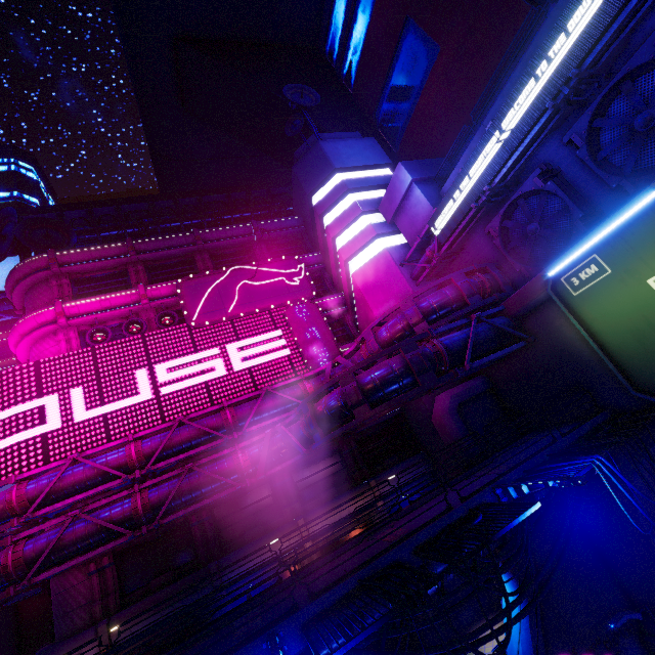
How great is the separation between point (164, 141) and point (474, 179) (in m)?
52.4

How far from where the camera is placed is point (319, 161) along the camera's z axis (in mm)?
28703

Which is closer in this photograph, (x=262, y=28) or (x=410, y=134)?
(x=410, y=134)

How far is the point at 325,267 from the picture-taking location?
97.0ft

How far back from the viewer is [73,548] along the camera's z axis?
14.8 m

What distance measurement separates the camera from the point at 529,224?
16250 millimetres

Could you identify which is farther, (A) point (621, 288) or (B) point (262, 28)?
(B) point (262, 28)

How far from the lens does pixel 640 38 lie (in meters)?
11.8

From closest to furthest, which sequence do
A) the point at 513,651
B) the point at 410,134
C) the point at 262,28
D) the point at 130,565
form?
1. the point at 513,651
2. the point at 130,565
3. the point at 410,134
4. the point at 262,28

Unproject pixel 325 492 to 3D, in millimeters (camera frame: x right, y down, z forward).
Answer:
(-99, 10638, 21078)

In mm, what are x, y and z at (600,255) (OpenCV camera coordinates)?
(9642, -2551, 11578)

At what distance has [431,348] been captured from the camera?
45.3 feet

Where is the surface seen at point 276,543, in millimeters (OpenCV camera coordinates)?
(-2847, 12165, 18406)

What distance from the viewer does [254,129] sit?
146 feet

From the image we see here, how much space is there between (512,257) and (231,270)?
1921 centimetres

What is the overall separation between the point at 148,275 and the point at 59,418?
39.3 feet

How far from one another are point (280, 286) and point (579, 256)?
19.0m

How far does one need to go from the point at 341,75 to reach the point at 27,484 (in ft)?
150

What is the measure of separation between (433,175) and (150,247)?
72.4ft

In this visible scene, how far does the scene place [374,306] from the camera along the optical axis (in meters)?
24.4

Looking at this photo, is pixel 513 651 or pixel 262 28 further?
pixel 262 28

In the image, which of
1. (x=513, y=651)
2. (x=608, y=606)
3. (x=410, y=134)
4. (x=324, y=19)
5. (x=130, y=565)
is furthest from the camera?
(x=324, y=19)

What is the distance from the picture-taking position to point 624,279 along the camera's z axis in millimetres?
11141
